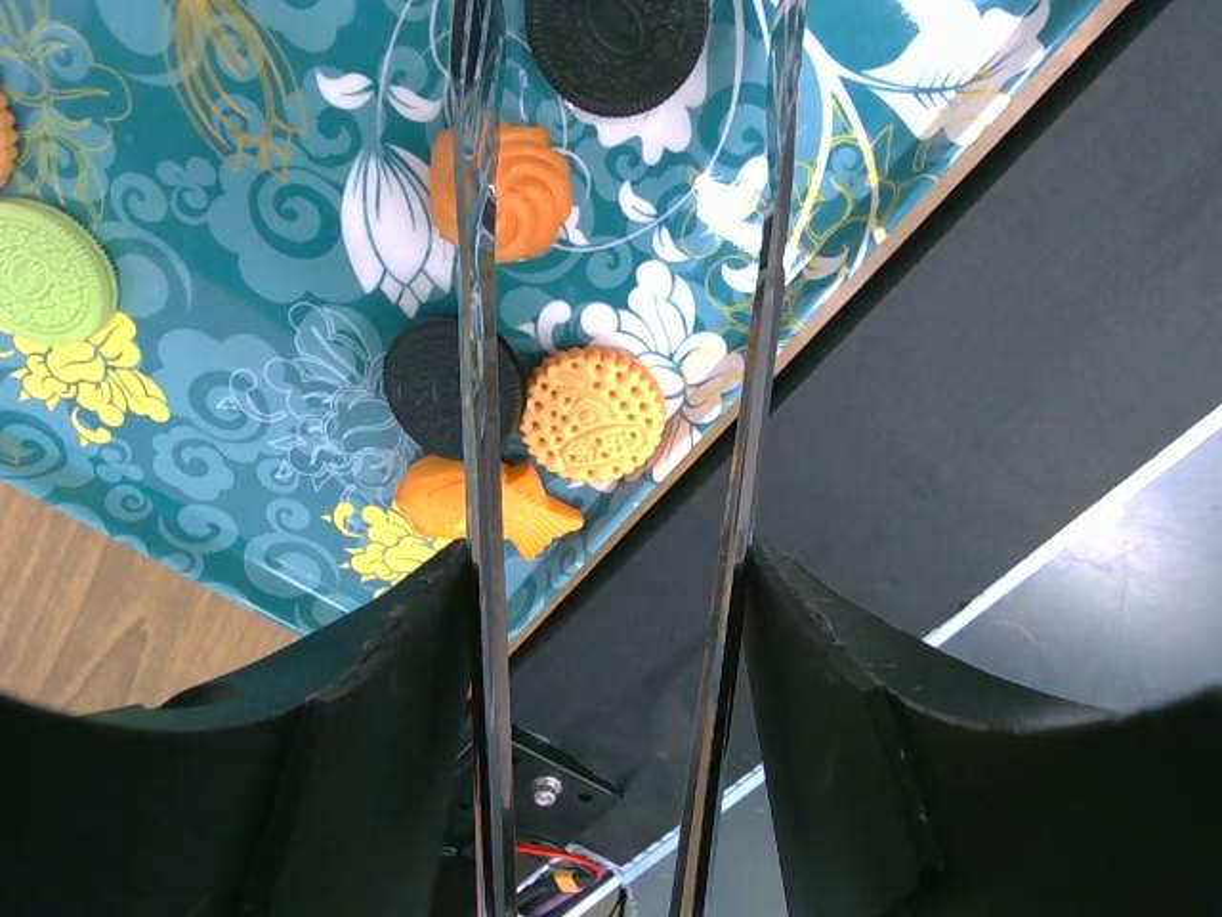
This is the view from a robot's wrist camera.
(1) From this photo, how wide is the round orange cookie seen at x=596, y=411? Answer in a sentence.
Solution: To grasp the round orange cookie seen at x=596, y=411, the gripper must open about 46mm.
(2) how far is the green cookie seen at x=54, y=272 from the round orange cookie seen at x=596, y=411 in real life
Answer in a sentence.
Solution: The estimated distance from the green cookie seen at x=54, y=272 to the round orange cookie seen at x=596, y=411 is 170mm.
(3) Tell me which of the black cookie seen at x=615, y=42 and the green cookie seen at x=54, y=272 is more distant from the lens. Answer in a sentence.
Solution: In this photo, of the black cookie seen at x=615, y=42 and the green cookie seen at x=54, y=272, the more distant one is the green cookie.
